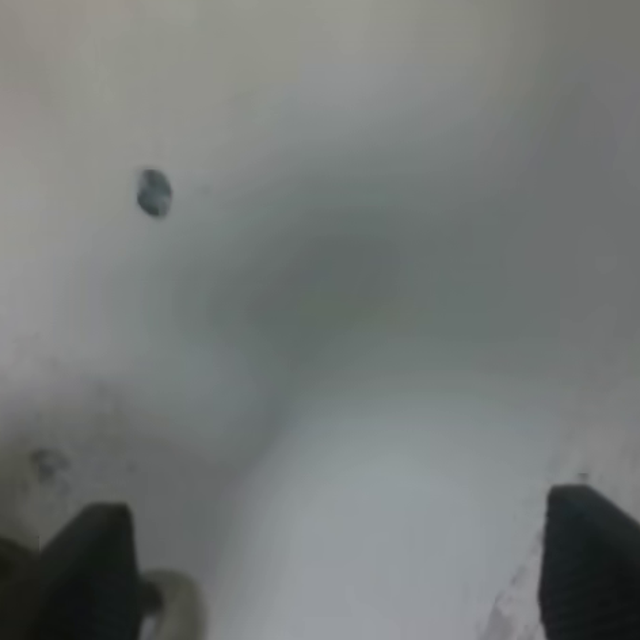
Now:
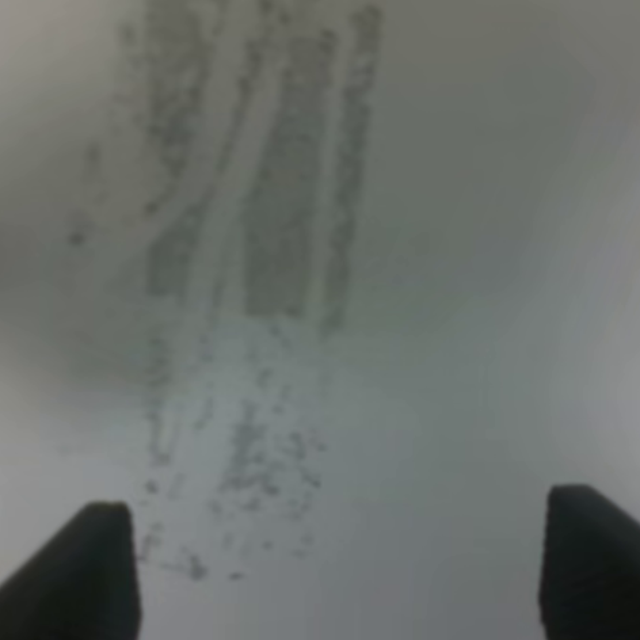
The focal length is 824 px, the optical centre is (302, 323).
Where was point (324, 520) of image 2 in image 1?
out of view
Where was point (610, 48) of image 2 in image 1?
out of view
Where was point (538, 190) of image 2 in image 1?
out of view
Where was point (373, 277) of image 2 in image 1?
out of view
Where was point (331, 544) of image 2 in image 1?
out of view
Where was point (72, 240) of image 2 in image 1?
out of view
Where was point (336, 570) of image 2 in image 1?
out of view
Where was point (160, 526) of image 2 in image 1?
out of view
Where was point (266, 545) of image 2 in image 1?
out of view
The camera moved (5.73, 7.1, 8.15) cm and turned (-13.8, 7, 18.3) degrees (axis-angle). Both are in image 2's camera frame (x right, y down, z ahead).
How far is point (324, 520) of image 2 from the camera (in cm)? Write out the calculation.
In image 1: out of view, so can't triangulate
Depth ≈ 18.6 cm
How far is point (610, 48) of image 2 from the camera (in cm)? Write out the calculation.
In image 1: out of view, so can't triangulate
Depth ≈ 19.4 cm
